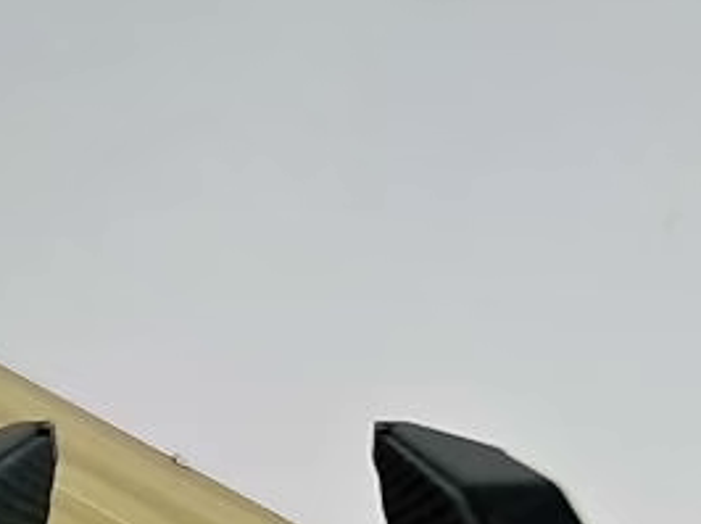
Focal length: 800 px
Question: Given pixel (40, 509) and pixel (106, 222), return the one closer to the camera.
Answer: Pixel (40, 509), it seems.

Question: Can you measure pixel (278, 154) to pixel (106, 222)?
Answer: Straight line: 19.1 cm.

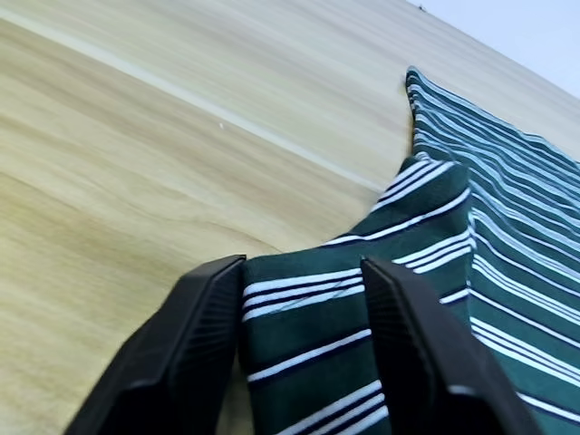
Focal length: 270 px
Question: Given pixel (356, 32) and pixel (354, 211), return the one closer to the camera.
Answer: Pixel (354, 211), it seems.

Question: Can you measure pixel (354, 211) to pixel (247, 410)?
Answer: Straight line: 10.0 cm.

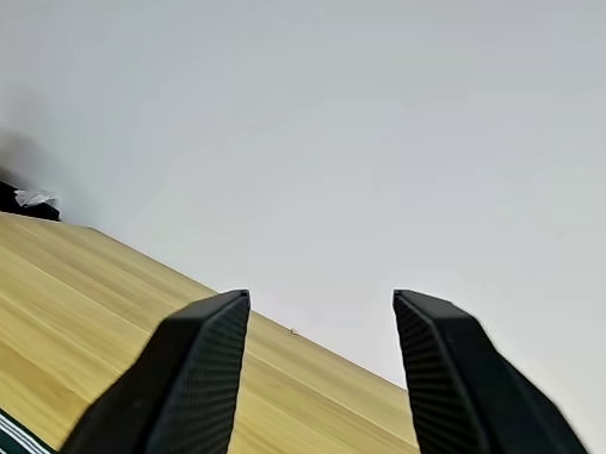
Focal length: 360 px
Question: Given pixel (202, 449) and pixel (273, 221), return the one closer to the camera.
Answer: Pixel (202, 449), it seems.

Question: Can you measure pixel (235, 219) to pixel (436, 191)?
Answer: Straight line: 45.0 cm.

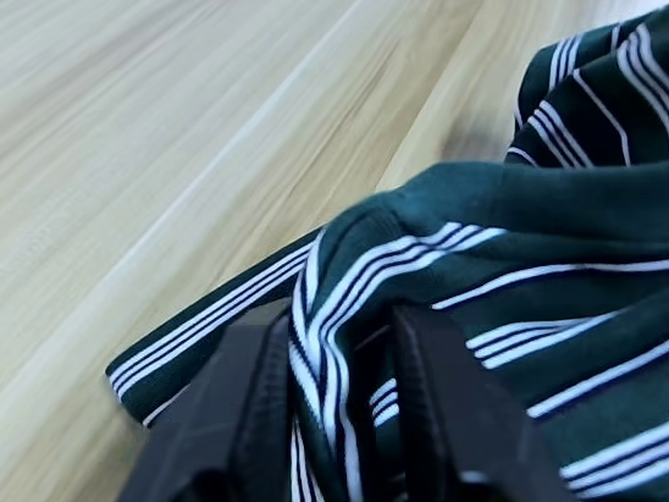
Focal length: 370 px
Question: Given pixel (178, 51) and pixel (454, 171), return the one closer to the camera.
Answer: Pixel (454, 171), it seems.

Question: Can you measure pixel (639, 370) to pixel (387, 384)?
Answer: Straight line: 5.8 cm.

